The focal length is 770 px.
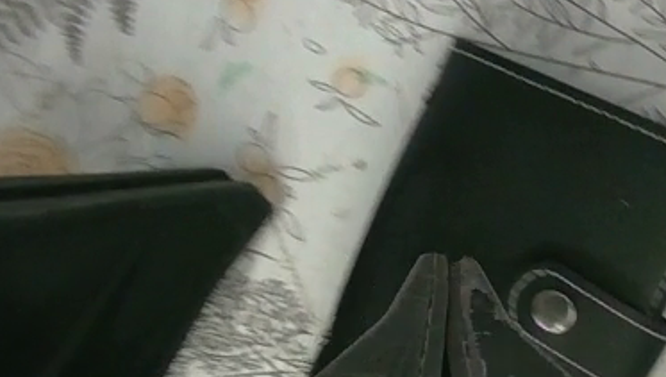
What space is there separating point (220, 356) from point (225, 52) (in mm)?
89

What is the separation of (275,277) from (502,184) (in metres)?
0.076

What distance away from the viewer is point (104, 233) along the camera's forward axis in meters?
0.187

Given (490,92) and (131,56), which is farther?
(131,56)

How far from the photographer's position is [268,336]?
232mm

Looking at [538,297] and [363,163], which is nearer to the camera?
[538,297]

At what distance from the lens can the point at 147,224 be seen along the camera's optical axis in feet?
0.637

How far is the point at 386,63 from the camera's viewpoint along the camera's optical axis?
21.3 centimetres

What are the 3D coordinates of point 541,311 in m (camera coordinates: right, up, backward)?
(0.051, -0.030, -0.182)

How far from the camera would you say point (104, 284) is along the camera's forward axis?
189mm

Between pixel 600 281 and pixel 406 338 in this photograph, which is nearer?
pixel 406 338

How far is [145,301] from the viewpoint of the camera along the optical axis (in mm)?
196

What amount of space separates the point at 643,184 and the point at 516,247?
0.034 m

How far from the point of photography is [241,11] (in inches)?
8.94

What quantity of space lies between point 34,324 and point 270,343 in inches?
2.83

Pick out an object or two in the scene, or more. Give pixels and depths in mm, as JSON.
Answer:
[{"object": "card holder", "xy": [556, 183], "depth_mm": 184}]

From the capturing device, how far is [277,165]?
8.93 inches

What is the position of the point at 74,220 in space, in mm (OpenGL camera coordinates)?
(-56, -7, -182)
